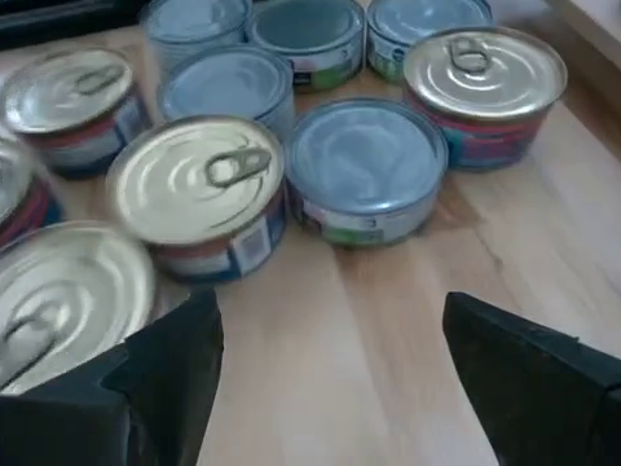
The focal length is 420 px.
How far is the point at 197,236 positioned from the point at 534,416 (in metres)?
0.142

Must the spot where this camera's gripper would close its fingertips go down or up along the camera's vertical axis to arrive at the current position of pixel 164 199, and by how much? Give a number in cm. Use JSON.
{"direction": "up", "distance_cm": 3.5}

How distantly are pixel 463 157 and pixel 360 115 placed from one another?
6.2 cm

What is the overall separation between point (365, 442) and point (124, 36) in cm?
37.3

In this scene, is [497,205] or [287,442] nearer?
[287,442]

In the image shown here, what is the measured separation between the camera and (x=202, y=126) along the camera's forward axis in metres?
0.223

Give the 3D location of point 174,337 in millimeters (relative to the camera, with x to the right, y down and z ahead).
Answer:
(-25, 19, 76)

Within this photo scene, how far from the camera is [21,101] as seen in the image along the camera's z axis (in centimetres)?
24.7

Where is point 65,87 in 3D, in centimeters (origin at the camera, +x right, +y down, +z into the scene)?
(-15.2, -9.0, 25.4)

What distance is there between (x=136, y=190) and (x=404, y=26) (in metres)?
0.209

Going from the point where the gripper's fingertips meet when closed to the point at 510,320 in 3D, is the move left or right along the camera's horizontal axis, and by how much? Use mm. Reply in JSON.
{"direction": "right", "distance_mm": 33}

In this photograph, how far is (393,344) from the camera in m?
0.190

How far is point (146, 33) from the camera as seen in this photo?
0.303 m

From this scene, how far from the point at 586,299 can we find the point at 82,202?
0.916 feet

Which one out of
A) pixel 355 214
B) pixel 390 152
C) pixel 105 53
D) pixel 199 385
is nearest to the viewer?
pixel 199 385

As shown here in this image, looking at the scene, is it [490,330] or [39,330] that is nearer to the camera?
[490,330]

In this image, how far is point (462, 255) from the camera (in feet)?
0.707

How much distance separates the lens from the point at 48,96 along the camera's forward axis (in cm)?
24.9

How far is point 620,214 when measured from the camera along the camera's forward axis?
224 millimetres

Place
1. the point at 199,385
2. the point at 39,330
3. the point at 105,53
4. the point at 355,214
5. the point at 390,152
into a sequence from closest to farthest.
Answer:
1. the point at 199,385
2. the point at 39,330
3. the point at 355,214
4. the point at 390,152
5. the point at 105,53

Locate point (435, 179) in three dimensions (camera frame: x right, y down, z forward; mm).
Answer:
(60, -26, 205)

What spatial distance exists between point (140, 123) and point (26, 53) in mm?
198

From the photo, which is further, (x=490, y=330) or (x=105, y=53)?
(x=105, y=53)

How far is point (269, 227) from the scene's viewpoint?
0.657 feet

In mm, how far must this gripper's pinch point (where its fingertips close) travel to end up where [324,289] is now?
100

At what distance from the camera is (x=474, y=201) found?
9.25 inches

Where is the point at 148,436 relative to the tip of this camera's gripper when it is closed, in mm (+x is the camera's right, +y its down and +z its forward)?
(-32, 12, -47)
